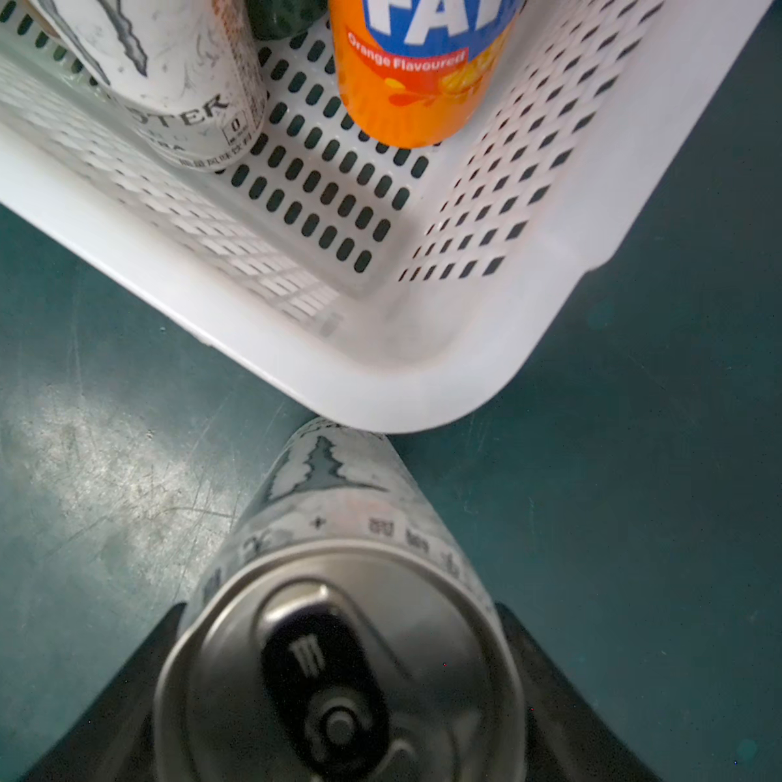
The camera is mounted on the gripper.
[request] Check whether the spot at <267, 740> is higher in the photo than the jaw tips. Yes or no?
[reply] No
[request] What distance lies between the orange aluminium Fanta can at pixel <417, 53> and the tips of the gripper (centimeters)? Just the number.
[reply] 15.4
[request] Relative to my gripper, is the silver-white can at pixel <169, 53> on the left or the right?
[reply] left
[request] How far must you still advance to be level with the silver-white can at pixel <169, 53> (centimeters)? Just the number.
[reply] 9.1
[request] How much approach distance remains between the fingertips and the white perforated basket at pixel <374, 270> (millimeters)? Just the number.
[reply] 144
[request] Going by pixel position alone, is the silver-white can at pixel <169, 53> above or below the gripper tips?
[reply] Above
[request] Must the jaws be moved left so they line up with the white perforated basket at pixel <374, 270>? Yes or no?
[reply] No
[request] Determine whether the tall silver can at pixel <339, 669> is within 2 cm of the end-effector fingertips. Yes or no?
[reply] No
